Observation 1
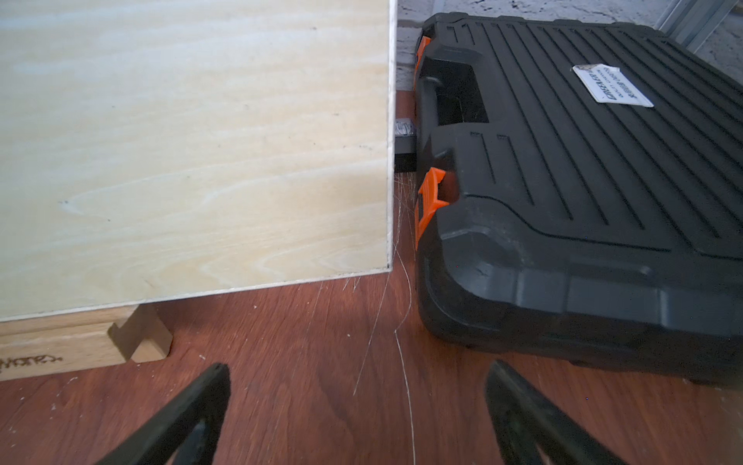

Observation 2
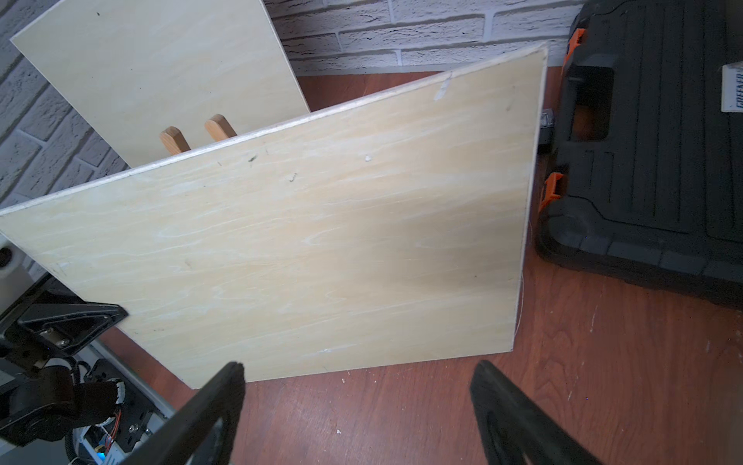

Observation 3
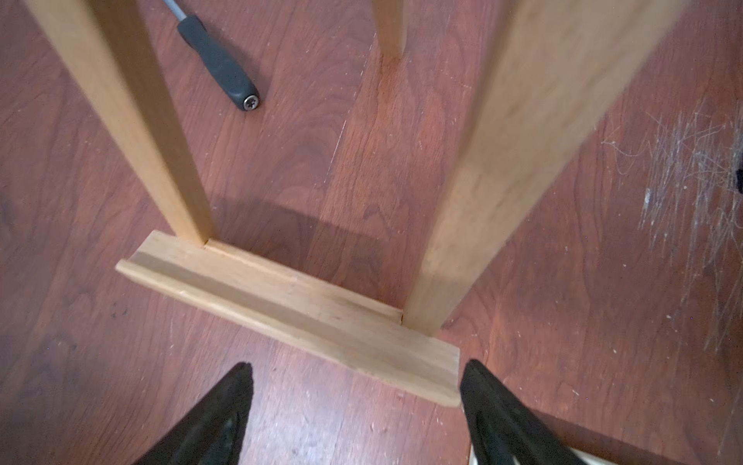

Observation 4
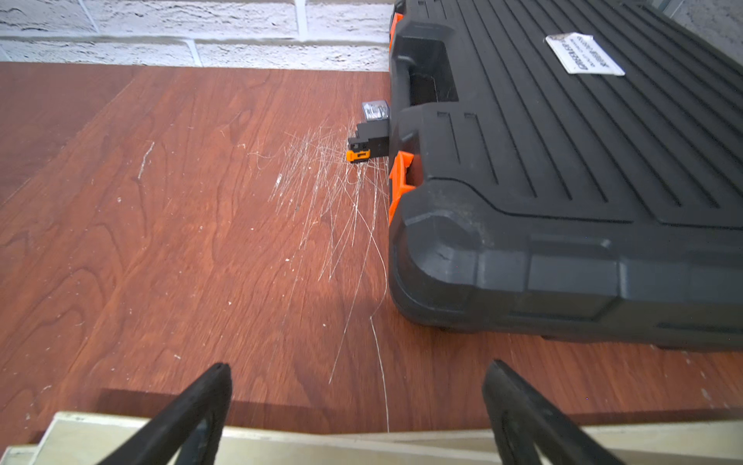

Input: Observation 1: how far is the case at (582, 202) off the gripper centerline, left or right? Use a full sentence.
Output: The side-to-side move that centers the gripper on the case at (582, 202) is 0.12 m right.
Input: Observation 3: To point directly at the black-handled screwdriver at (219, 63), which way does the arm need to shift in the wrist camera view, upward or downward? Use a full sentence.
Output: Seen from the hand camera, aiming at the black-handled screwdriver at (219, 63) calls for a shift up.
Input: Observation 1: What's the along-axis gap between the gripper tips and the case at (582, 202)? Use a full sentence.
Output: Along the tool axis, the case at (582, 202) sits beyond the tool tip by 0.06 m.
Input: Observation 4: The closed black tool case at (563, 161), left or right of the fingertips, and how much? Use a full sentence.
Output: For the fingers to line up with the closed black tool case at (563, 161), the hand should shift 0.11 m right.
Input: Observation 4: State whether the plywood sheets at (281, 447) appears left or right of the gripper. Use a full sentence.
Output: To grasp the plywood sheets at (281, 447), the jaws have to slide left.
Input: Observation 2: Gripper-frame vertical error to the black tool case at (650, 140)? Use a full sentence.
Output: According to the wrist camera, the black tool case at (650, 140) sits relative to the claw's center line at 0.04 m up.
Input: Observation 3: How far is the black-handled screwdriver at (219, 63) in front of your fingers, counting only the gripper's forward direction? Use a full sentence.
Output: Projected onto the approach axis, the distance from the fingertips to the black-handled screwdriver at (219, 63) comes to 0.18 m.
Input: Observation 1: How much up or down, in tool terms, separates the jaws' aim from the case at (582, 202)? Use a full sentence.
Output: The gripper's vertical error to the case at (582, 202), expressed in its own frame, is 0.04 m up.
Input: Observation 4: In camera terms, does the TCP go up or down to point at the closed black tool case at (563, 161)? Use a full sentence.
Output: To aim directly at the closed black tool case at (563, 161), the end effector must shift, in its own camera frame, up.
